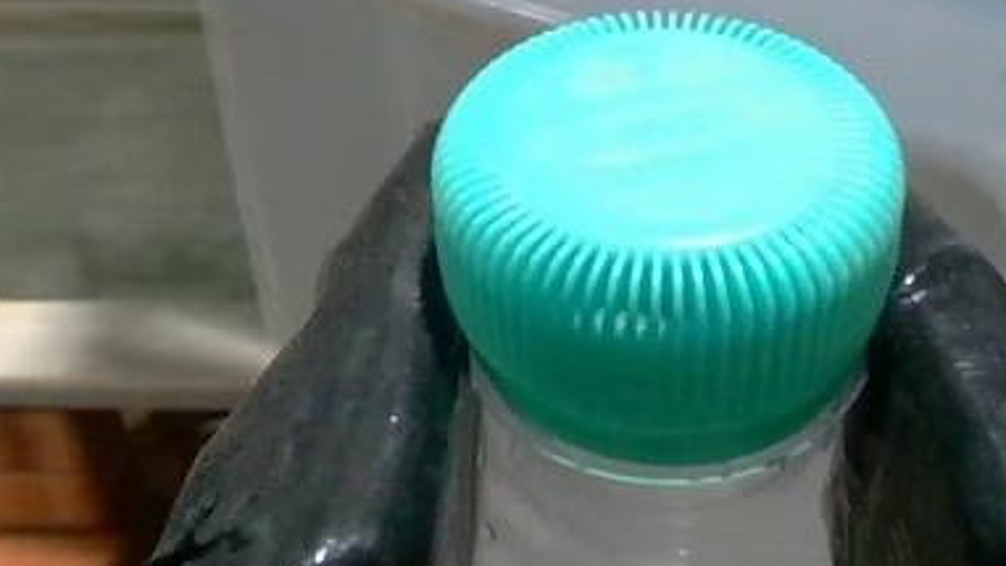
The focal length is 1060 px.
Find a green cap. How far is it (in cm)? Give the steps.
Location: (670, 188)
Opposite edges: (435, 239), (896, 239)
Size in the image = 896 - 435 = 461 px
Physical size: about 3.0 cm
Distance from the camera = focal length * physical size / size in the image = 1060 * 3.0 / 461 = 6.9 cm
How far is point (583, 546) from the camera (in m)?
0.08
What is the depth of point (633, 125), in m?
0.07
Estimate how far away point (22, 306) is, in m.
0.83
